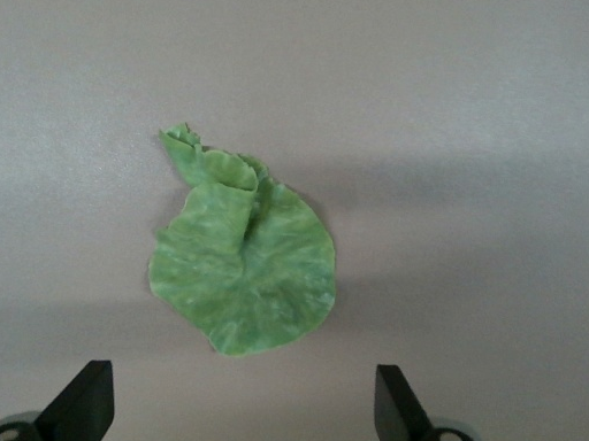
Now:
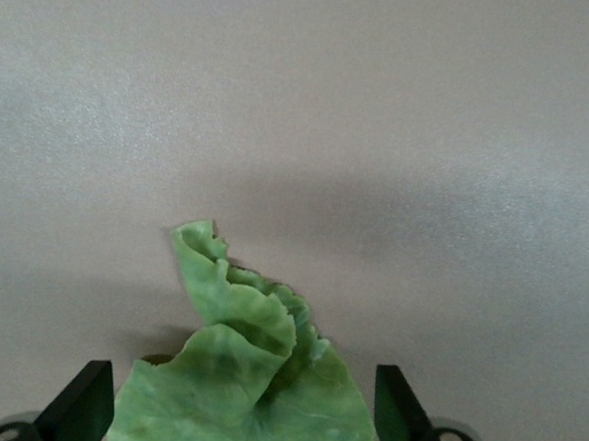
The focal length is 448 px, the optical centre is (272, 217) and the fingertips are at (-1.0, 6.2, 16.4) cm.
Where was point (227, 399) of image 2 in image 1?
[223, 233]
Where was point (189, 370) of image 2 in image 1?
[192, 220]
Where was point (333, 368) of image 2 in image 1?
[290, 200]
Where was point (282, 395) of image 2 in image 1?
[261, 227]
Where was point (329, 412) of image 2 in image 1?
[295, 230]
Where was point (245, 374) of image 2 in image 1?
[230, 212]
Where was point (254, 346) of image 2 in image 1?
[231, 189]
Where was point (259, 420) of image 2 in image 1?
[250, 250]
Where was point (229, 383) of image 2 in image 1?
[221, 222]
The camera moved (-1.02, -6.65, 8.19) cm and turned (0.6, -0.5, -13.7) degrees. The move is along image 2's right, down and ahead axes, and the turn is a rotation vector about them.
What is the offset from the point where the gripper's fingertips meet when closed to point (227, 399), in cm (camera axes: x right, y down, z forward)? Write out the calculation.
Match in image 1: (223, 233)
Lens distortion: small
Corrected for the turn = (223, 233) rotated by (-0.6, 0.5, 13.7) degrees = (224, 226)
Disparity in y = 226 - 399 = -173 px
Pixels from centre = 226 - 217 = 9 px
Depth = (focal length * move down - pixels from centre * move ahead) / disparity = (448 * (-6.65) - 9 * 8.19) / (-173) = (-2979.2 - 73.71) / (-173) = -3052.91 / (-173) = 17.6 cm
Right of the camera = (x - centre x) * depth / focal length = (227 - 272) * 17.6 / 448 = -1.8 cm
Down from the camera = (y - centre y) * depth / focal length = (399 - 217) * 17.6 / 448 = 7.2 cm
Offset = (right, down, depth) - fingertips = (-1.8, 7.2, 17.6) - (-1.0, 6.2, 16.4) = (-0.8, 1.0, 1.2) cm
Is that point where the fingertips would close? maybe
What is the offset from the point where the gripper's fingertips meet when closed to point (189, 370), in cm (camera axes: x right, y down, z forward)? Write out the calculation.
Match in image 1: (192, 220)
Lens distortion: small
Corrected for the turn = (192, 220) rotated by (-0.6, 0.5, 13.7) degrees = (197, 206)
Disparity in y = 206 - 370 = -164 px
Pixels from centre = 206 - 217 = -11 px
Depth = (focal length * move down - pixels from centre * move ahead) / disparity = (448 * (-6.65) - (-11) * 8.19) / (-164) = (-2979.2 - (-90.09)) / (-164) = -2889.11 / (-164) = 17.6 cm
Right of the camera = (x - centre x) * depth / focal length = (189 - 272) * 17.6 / 448 = -3.3 cm
Down from the camera = (y - centre y) * depth / focal length = (370 - 217) * 17.6 / 448 = 6.0 cm
Offset = (right, down, depth) - fingertips = (-3.3, 6.0, 17.6) - (-1.0, 6.2, 16.4) = (-2.3, -0.2, 1.2) cm
Is that point where the fingertips would close? maybe
